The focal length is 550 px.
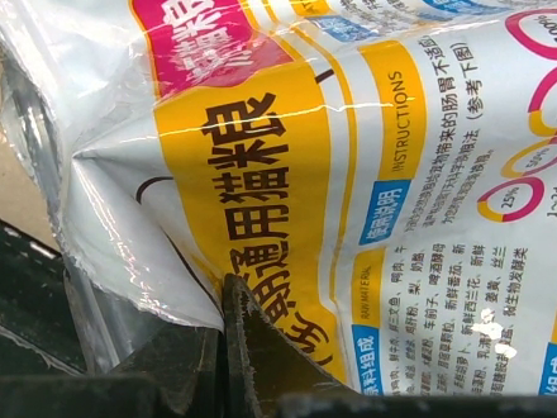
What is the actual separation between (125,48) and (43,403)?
0.149m

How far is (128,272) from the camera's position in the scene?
108mm

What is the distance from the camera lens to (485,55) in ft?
0.414

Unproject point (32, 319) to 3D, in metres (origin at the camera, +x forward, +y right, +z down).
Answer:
(0.342, -0.160, 0.072)

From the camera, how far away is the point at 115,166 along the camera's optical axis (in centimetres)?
11.4

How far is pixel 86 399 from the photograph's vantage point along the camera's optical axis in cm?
3.3

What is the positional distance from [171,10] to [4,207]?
0.229 m

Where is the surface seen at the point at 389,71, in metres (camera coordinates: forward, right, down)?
(0.123, 0.024, -0.030)

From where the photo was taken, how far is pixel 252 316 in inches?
4.45

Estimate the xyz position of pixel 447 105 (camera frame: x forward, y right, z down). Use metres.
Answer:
(0.122, 0.036, -0.022)

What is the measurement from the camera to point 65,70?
163mm

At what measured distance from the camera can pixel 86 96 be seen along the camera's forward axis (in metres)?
0.159

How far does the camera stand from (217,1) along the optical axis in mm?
164

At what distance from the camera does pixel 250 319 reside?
0.110m
